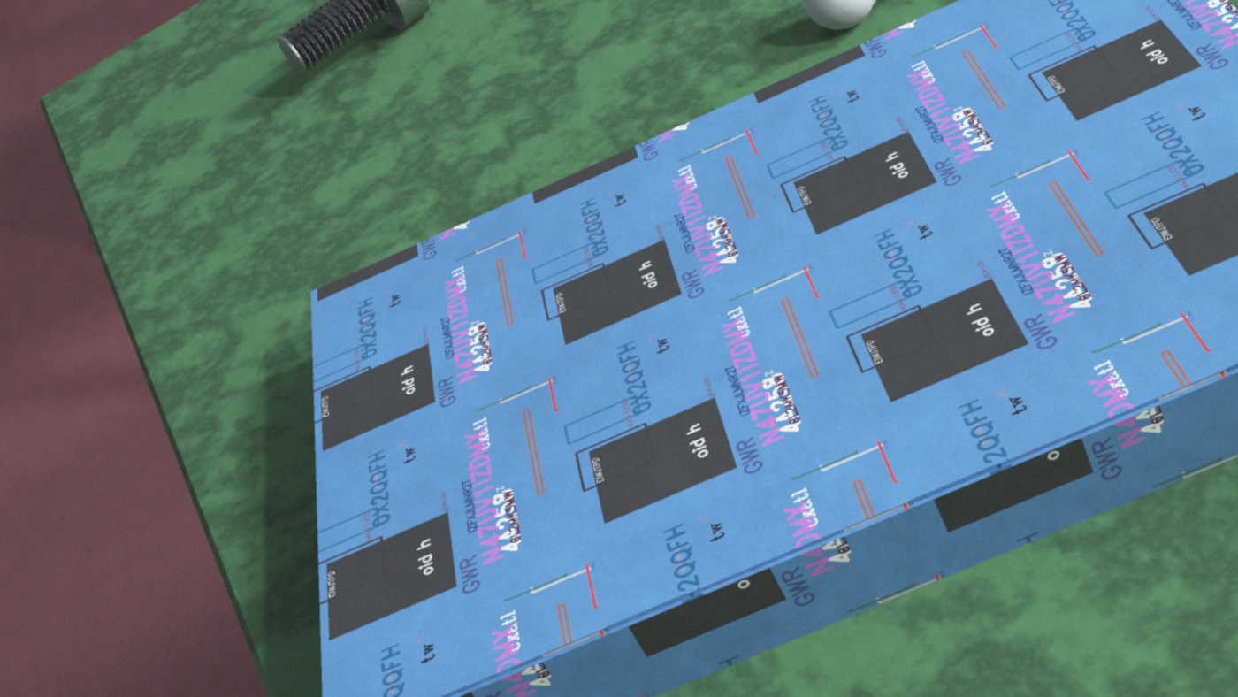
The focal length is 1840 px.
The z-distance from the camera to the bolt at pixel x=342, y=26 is 63.2 centimetres.
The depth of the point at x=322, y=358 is 47.2 centimetres.
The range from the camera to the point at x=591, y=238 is 46.4 centimetres.
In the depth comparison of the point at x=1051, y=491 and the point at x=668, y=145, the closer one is the point at x=1051, y=491.
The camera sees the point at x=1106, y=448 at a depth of 35.2 centimetres.
